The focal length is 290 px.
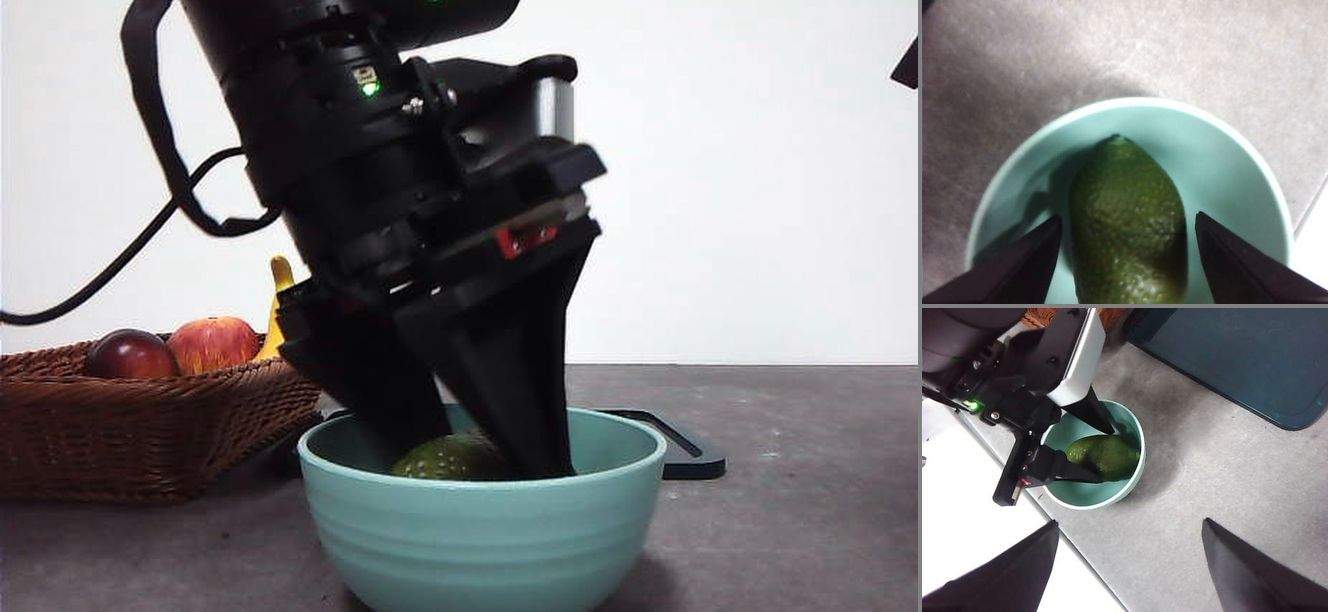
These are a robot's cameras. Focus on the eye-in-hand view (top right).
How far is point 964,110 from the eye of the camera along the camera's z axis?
15.1 centimetres

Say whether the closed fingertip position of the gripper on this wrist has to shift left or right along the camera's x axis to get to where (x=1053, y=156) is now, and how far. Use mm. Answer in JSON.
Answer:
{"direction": "left", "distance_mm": 33}

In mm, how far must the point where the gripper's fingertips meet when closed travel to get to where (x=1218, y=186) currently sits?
48

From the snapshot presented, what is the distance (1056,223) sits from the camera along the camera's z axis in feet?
0.374

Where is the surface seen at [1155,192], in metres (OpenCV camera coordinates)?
(0.010, 0.015, 0.109)

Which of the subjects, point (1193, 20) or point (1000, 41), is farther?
point (1193, 20)

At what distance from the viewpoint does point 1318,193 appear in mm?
187

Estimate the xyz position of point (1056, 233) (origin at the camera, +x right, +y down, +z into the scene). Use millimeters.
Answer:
(-29, 32, 114)

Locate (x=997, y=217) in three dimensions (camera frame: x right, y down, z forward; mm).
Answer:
(-48, 24, 104)

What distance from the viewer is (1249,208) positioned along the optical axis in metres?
0.130

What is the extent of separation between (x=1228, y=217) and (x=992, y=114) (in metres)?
0.133

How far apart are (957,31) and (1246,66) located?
0.544 ft

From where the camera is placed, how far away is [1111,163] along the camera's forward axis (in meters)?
0.115

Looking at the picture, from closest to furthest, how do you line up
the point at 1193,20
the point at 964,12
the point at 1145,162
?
1. the point at 1145,162
2. the point at 964,12
3. the point at 1193,20

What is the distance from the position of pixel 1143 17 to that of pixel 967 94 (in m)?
0.107

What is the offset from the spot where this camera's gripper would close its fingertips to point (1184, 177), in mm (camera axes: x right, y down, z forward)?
(29, -16, 33)

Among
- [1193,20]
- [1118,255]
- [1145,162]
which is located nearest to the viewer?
[1118,255]

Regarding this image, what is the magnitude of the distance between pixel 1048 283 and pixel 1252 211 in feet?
0.296

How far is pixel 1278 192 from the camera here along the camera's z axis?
117 millimetres

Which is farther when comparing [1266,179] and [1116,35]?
[1116,35]

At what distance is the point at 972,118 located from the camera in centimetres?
15.1

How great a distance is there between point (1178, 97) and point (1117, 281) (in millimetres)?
112

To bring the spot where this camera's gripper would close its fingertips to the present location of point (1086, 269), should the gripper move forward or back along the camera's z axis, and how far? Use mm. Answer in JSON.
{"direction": "back", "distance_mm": 19}

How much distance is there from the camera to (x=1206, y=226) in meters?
0.106

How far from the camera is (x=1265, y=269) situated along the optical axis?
0.255 ft

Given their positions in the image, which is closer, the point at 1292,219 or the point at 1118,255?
the point at 1118,255

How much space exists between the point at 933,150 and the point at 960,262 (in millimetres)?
59
